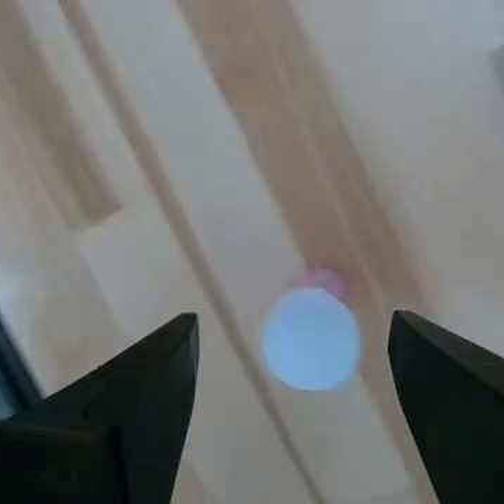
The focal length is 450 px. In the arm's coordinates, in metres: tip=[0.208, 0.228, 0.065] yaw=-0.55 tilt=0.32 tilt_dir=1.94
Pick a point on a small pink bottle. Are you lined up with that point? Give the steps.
Small pink bottle: at (311, 336)
Where the gripper would land: (309, 311)
Gap right in the picture ≈ 0.001 m
Gap up in the picture ≈ -0.008 m
Picture right, in the arm's axes = (cos(yaw), sin(yaw)) = (cos(-0.55), sin(-0.55)) = (0.853, -0.523)
Picture up, in the arm's axes = (-sin(yaw), cos(yaw)) = (0.523, 0.853)
Move = gap right × picture right + gap up × picture up = 0.001 × (0.853, -0.523) + (-0.008) × (0.523, 0.853) = (-0.003, -0.007) m
Target = tip + move = (0.208, 0.228) + (-0.003, -0.007) = (0.205, 0.221) m
Length of the move = √((-0.003)² + (-0.007)²) = 0.008 m
Lined up (within 0.02 m)? 0.008 < 0.02, so yes
